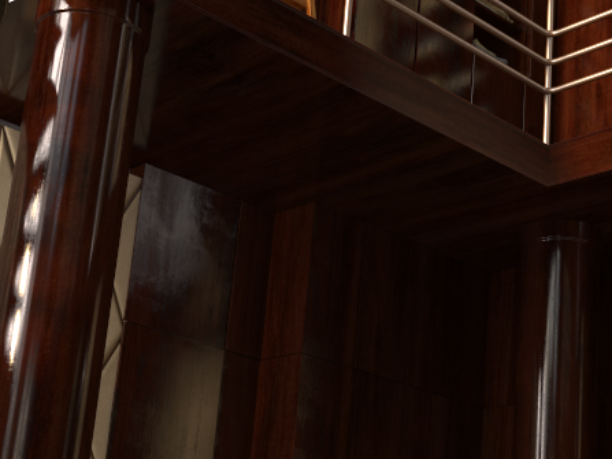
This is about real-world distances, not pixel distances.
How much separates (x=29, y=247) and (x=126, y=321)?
1.25 m

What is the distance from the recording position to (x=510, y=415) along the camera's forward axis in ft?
16.6

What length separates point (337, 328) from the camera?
184 inches

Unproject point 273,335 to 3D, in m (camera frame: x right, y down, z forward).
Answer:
(-0.13, 0.41, 4.69)

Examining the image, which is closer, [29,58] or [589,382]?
[29,58]

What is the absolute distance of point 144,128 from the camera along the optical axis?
13.9ft

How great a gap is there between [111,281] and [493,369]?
7.96 ft

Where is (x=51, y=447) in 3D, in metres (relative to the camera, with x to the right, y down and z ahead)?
(-0.63, 0.54, 2.96)

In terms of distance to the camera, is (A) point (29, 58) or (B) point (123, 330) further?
(B) point (123, 330)

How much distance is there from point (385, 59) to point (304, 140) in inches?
17.4

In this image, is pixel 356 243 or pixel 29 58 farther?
pixel 356 243

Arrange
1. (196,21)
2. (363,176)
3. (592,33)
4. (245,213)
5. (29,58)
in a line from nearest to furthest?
(196,21), (29,58), (363,176), (245,213), (592,33)

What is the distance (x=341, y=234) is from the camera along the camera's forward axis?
4803 mm

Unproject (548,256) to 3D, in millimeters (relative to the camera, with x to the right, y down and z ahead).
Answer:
(929, 107, 4680)

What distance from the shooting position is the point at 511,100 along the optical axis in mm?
5416

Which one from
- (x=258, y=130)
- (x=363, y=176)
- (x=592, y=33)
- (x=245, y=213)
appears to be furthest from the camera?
(x=592, y=33)

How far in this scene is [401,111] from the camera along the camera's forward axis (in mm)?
3943

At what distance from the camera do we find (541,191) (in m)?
4.46

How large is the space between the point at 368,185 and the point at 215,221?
0.62 m

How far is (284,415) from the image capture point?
177 inches

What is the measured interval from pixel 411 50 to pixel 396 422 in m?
1.51

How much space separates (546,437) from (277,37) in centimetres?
183

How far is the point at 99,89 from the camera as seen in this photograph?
3282mm
